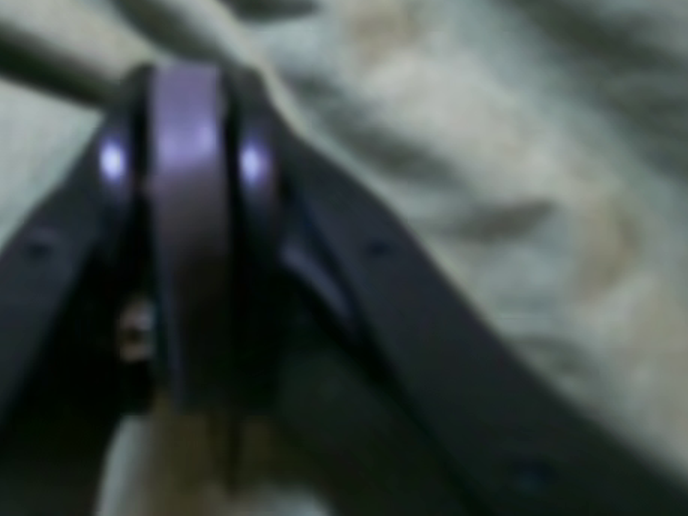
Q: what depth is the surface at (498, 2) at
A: Approximately 13.7 cm.
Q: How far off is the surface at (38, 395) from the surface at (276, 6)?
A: Approximately 7.9 cm.
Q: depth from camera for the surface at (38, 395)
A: Approximately 6.9 cm.
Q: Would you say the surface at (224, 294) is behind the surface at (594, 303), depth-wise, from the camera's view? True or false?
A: False.
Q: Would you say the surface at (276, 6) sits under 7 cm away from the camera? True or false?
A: False.
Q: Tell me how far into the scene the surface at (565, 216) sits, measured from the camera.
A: Approximately 13.4 cm.
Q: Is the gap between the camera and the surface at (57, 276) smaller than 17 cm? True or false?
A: True.
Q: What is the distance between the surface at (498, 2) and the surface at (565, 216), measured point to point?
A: Approximately 3.6 cm.
